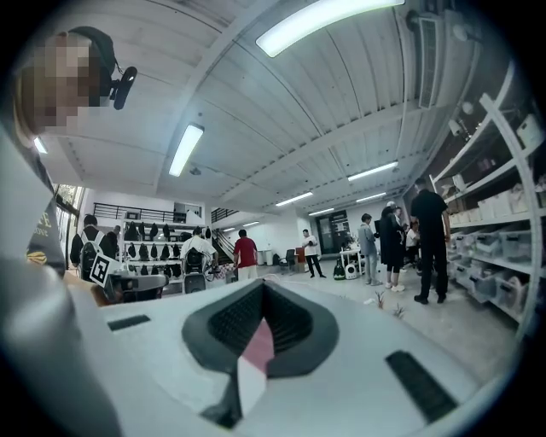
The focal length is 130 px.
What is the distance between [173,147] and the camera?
68.66 inches

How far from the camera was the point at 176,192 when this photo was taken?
124.20 inches

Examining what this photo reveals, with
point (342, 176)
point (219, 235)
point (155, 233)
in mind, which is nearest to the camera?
point (155, 233)

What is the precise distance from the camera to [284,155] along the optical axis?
2.426 metres

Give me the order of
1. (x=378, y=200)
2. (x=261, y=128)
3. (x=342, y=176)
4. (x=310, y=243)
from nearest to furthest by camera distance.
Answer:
(x=261, y=128) < (x=342, y=176) < (x=310, y=243) < (x=378, y=200)

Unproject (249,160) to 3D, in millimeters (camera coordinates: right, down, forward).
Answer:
(-356, -1193, 2504)

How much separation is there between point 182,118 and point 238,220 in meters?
4.489

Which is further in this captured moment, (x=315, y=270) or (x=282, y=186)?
(x=315, y=270)

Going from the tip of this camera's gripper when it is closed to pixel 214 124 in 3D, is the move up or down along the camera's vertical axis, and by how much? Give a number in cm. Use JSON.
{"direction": "up", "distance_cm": 140.9}

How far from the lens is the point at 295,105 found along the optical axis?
53.76 inches

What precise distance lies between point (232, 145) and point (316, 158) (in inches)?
68.74

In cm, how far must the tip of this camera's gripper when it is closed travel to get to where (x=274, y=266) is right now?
585.5

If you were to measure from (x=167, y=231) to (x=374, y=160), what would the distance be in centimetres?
516.1

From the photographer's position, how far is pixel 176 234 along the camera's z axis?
8.979ft

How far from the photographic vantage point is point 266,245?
5550 millimetres

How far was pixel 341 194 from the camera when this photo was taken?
4.744 meters

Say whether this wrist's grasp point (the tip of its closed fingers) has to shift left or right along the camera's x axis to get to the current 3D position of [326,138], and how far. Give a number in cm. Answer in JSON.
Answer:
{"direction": "right", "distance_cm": 102.2}

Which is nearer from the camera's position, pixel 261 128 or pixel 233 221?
pixel 261 128

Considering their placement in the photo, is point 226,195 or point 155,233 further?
point 226,195

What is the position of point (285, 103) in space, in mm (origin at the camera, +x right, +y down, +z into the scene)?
(241, -1501, 1341)

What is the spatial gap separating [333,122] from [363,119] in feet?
1.624

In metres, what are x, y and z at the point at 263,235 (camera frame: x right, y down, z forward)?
(-0.164, 0.715, 5.623)

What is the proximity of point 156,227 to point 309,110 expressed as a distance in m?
3.421

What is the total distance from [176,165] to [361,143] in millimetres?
3403

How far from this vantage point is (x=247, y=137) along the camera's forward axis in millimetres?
1891

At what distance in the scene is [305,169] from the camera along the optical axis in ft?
9.797

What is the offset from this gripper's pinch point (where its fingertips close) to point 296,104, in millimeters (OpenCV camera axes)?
(398, -1566, 1247)
